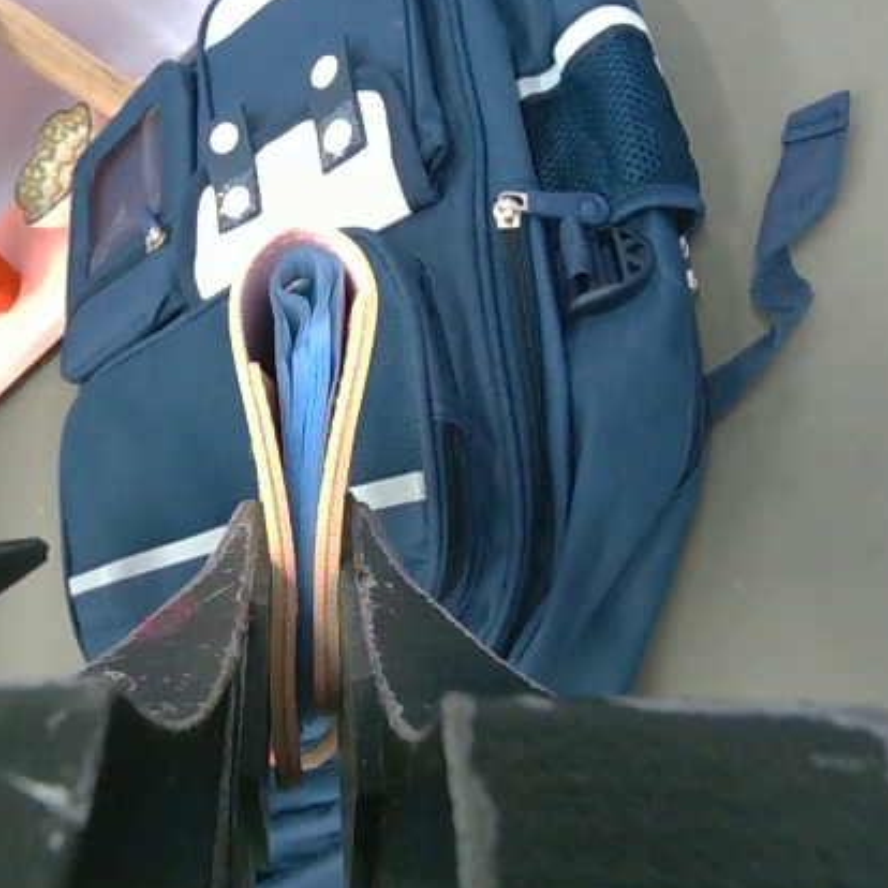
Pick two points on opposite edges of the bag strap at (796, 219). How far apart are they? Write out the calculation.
Real size ≈ 12.2 cm
Edges: (739, 401), (837, 92)
Size in pixels = √((837 − 739)² + (401 − 92)²) = 324 px
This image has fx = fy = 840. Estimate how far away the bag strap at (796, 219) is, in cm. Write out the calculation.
Depth = focal length × real size ÷ size in pixels = 840 × 12.2 ÷ 324 = 31.6 cm
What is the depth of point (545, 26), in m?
0.333
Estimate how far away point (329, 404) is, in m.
0.122
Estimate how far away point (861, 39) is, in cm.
31.4
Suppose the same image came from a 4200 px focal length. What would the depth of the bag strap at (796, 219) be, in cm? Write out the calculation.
Depth = focal length × real size ÷ size in pixels = 4200 × 12.2 ÷ 324 = 158.1 cm
